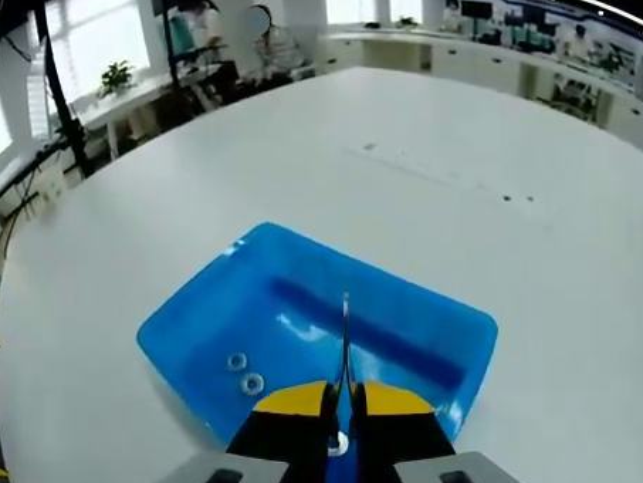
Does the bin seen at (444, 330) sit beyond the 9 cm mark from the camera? yes
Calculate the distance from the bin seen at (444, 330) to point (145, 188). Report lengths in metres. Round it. About 0.44 m apart.
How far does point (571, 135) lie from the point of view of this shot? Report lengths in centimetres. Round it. I'd say 43 cm.
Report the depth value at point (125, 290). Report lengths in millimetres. 245 mm from the camera.
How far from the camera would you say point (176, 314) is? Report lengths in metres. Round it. Roughly 0.17 m from the viewpoint.
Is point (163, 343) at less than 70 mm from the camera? no
